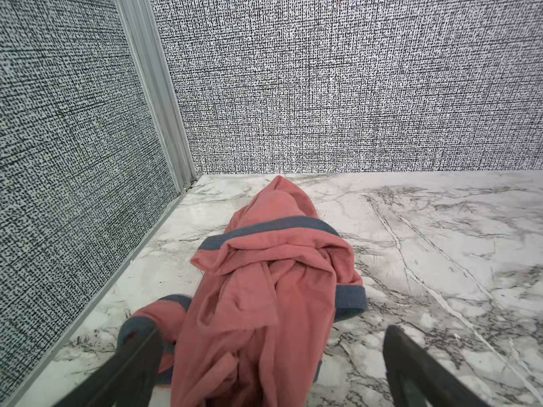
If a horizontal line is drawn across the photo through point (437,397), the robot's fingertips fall above it.
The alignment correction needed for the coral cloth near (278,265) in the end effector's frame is 11 millimeters to the right and 36 millimeters down.
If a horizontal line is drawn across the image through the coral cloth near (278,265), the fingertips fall below it.
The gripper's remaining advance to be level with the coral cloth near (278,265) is 88 millimeters.
